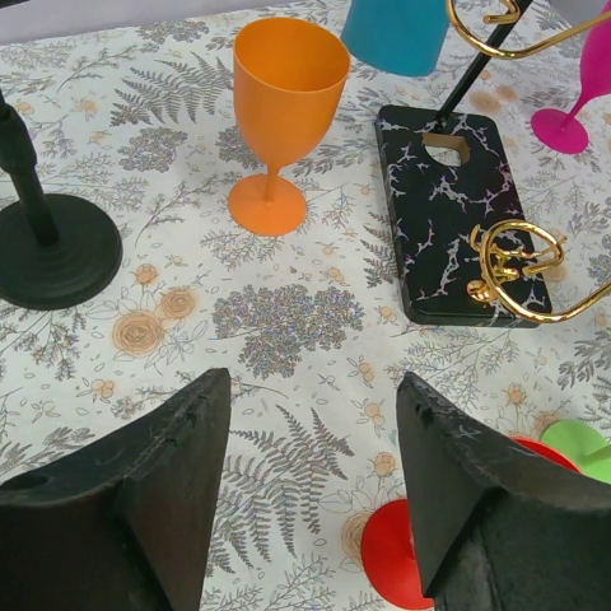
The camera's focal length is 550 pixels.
Q: what's the side-to-side gap from the fingers to the black round-footed stand near (51,238)
A: Left 211 mm.
Q: Approach-axis distance from fingertips to the black round-footed stand near (51,238), please.
A: 242 mm.
